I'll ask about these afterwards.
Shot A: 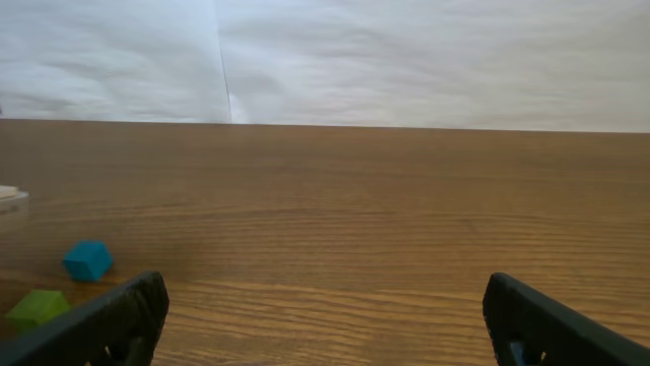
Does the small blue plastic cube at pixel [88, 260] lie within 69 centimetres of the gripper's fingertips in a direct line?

Yes.

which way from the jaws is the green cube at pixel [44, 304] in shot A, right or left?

Left.

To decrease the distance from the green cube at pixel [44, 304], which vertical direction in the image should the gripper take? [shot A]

Down.

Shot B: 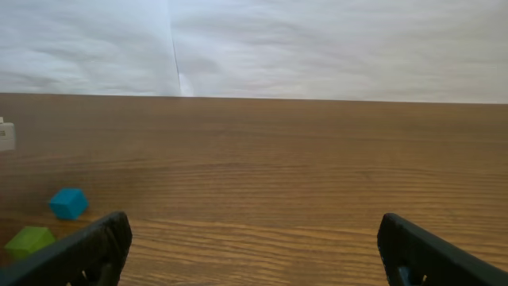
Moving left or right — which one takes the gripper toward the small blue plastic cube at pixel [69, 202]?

Left.

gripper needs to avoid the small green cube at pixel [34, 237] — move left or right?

Right.

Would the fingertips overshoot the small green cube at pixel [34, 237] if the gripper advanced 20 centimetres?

Yes.

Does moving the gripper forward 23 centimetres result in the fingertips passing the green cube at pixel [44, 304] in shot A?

Yes.

